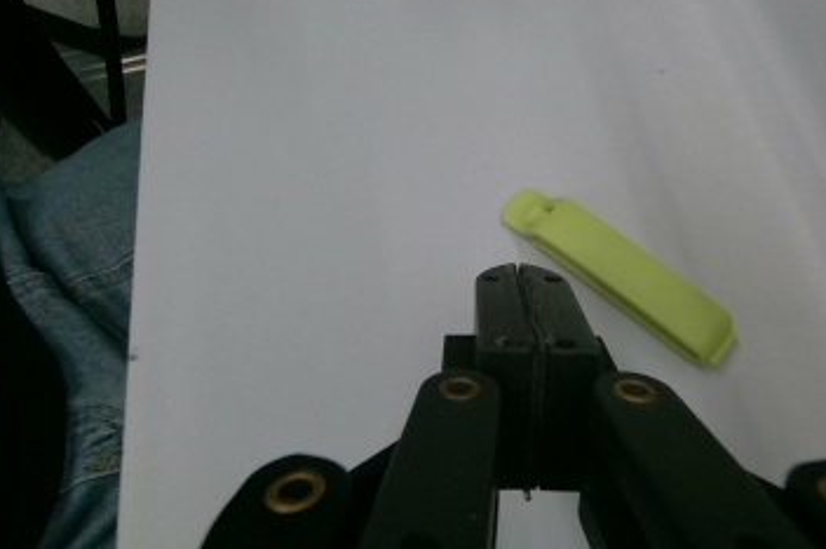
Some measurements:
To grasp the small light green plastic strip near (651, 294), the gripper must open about 1.5 centimetres.
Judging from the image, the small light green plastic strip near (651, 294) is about 6.7 centimetres long.
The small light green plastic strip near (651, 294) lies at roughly 12.5 centimetres from the camera.
